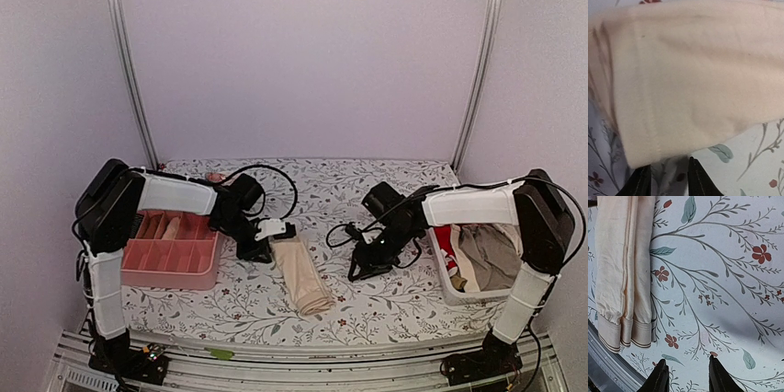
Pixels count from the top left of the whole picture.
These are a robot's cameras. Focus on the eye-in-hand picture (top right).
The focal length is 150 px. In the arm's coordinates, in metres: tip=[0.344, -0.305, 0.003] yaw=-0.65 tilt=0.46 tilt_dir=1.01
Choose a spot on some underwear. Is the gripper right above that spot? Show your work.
Underwear: at (705, 74)
Spot straight below the gripper: (669, 164)
Error right in the image: about 0.023 m
Error up in the image: about 0.061 m
Image right, in the arm's axes = (cos(yaw), sin(yaw)) = (cos(-0.65), sin(-0.65)) = (0.796, -0.605)
Image up, in the arm's axes = (-sin(yaw), cos(yaw)) = (0.605, 0.796)
Move = error right * image right + error up * image up = 0.023 * (0.796, -0.605) + 0.061 * (0.605, 0.796) = (0.055, 0.035) m
Target = tip + move = (0.344, -0.305) + (0.055, 0.035) = (0.399, -0.270) m
Length of the move = sqrt(0.055^2 + 0.035^2) = 0.065 m
Lined up (within 0.02 m)? 0.065 >= 0.02, so no
